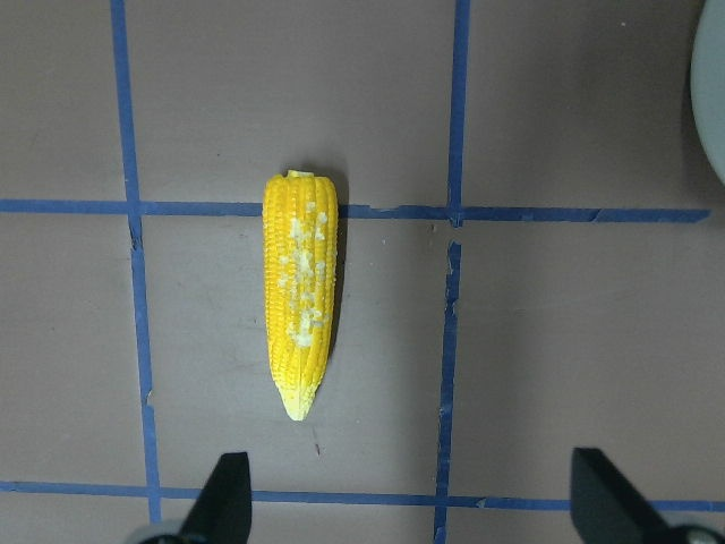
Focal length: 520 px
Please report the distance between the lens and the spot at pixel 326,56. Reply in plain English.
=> About 14in from the camera.
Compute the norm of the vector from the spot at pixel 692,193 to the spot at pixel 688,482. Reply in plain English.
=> Somewhere around 9in.
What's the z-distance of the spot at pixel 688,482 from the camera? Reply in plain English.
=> The depth is 17in.
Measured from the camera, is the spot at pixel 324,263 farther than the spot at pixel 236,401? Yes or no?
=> no
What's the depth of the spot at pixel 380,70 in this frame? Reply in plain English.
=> The spot at pixel 380,70 sits about 14in away.
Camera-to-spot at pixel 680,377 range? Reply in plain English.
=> It's about 16in away.
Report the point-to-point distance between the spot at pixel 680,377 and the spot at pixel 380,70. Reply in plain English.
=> The distance is about 13in.
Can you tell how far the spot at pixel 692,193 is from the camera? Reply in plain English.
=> I'd say 15in.
